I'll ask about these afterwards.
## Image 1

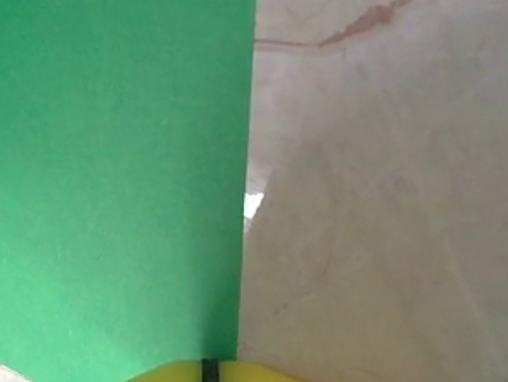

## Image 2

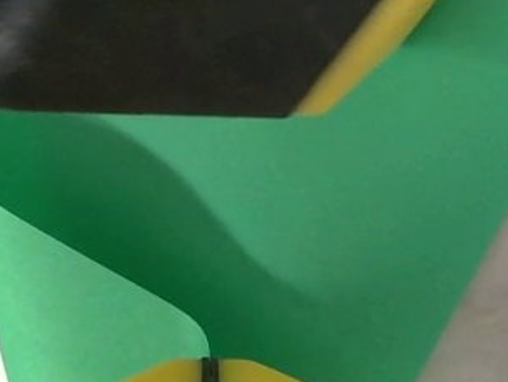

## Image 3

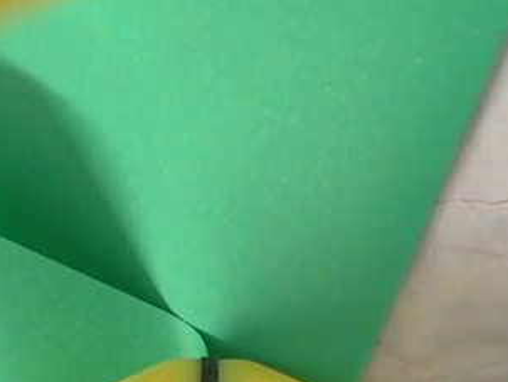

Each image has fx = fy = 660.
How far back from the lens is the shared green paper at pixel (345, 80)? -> 82 mm
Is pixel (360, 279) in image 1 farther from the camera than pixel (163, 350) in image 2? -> no
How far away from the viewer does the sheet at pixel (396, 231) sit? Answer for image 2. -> 107 mm
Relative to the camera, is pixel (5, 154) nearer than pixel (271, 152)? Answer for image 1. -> no
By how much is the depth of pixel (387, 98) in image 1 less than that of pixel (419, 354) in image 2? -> 42 mm
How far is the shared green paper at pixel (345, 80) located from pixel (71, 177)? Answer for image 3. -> 48 mm
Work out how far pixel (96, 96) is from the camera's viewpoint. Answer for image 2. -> 59 mm
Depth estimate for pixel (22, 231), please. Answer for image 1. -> 102 mm
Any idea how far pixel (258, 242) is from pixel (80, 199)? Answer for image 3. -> 32 mm
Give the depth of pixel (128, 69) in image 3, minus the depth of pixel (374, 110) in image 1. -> 29 mm
